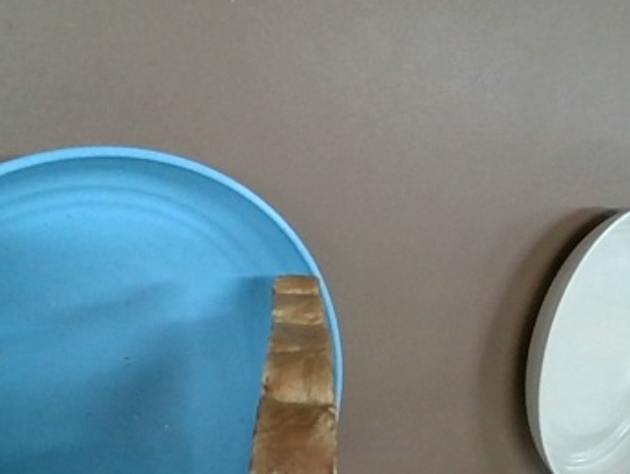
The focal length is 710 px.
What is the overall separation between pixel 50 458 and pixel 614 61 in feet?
1.25

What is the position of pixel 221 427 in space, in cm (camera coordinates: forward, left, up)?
(29.5, 4.0, -8.1)

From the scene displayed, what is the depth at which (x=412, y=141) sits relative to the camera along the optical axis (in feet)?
1.14

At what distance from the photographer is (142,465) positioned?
0.903ft

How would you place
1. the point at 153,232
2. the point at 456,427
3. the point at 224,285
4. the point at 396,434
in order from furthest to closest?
the point at 456,427 → the point at 396,434 → the point at 224,285 → the point at 153,232

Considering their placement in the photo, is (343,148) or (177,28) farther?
(343,148)

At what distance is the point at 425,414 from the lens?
1.249 feet

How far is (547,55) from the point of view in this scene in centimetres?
39.7

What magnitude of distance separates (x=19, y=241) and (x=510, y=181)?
261 mm

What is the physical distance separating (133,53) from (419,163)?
0.492 feet

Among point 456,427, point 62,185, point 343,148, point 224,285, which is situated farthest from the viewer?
point 456,427

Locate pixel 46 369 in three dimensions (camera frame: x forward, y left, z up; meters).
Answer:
(0.250, 0.095, -0.047)

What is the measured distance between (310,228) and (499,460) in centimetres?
21.5

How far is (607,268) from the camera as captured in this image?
1.492 feet

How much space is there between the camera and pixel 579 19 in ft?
1.34

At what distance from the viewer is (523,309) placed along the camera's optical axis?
418mm

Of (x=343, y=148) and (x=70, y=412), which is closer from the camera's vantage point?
(x=70, y=412)

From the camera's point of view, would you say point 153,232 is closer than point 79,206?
No

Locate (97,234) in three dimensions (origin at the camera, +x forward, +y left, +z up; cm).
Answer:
(25.5, 7.8, 0.1)

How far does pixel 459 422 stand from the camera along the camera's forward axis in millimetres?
398

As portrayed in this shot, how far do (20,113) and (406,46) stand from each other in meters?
0.18

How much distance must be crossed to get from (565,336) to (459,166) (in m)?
0.15

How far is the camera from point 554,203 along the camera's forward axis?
42.0cm
